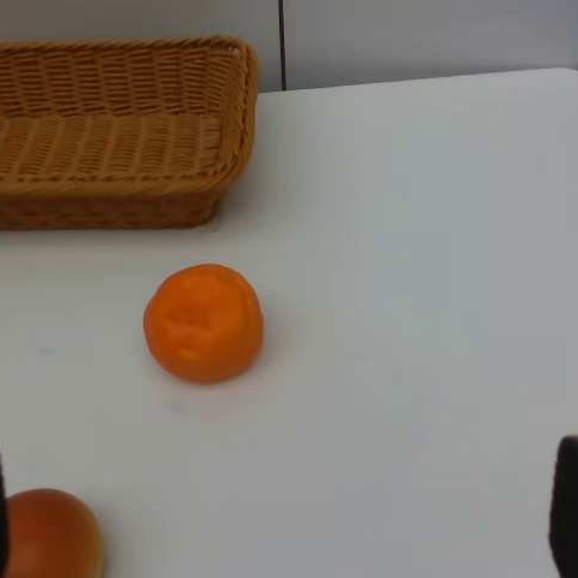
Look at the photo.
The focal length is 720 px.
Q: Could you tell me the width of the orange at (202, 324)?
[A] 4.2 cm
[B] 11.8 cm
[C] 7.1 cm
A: [C] 7.1 cm
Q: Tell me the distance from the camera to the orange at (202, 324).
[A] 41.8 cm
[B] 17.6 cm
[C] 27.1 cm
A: [A] 41.8 cm
